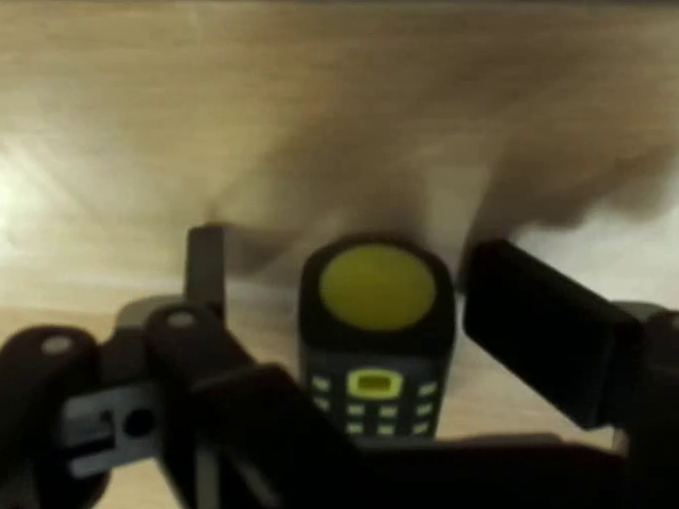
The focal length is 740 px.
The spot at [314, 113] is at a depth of 5.7 inches.
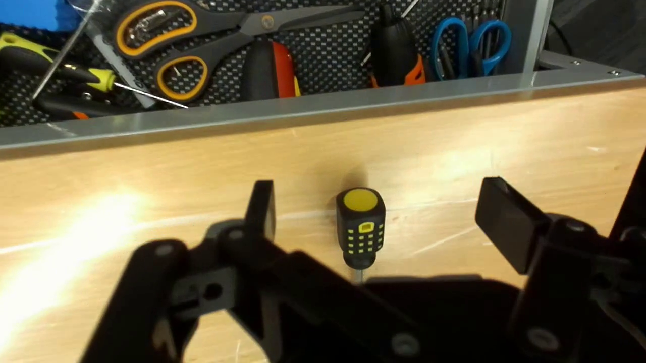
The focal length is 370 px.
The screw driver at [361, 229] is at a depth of 9.4 inches.
